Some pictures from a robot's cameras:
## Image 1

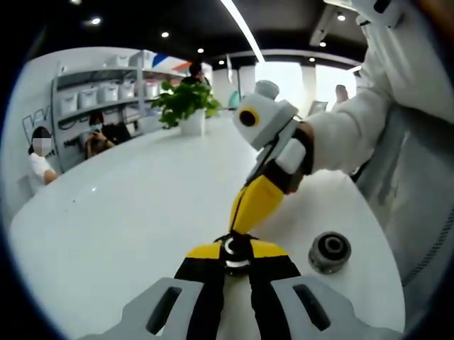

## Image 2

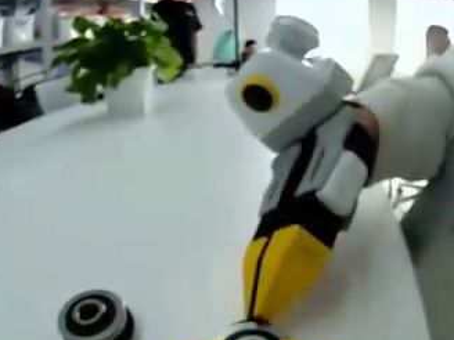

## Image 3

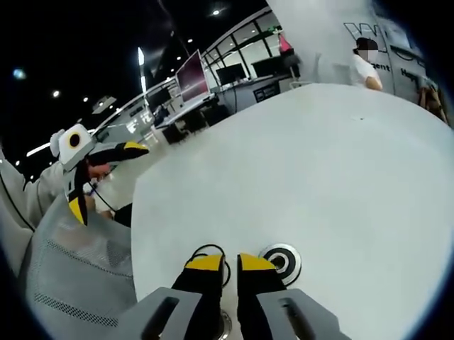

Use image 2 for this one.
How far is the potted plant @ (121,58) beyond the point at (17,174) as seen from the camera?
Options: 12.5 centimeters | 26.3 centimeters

26.3 centimeters

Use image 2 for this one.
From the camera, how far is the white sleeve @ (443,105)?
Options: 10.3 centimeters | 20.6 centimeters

20.6 centimeters

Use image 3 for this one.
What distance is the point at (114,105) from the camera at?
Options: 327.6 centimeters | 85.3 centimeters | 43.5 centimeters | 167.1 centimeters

327.6 centimeters

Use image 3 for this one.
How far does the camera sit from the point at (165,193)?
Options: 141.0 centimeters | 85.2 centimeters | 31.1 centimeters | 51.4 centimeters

31.1 centimeters

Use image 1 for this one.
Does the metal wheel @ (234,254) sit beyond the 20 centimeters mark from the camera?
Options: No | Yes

No

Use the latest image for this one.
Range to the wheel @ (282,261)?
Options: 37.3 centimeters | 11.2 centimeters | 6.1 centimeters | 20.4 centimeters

11.2 centimeters

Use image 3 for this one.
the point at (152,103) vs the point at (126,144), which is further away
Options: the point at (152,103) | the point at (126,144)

the point at (152,103)

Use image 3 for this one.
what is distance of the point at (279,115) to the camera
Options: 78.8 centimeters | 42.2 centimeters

42.2 centimeters

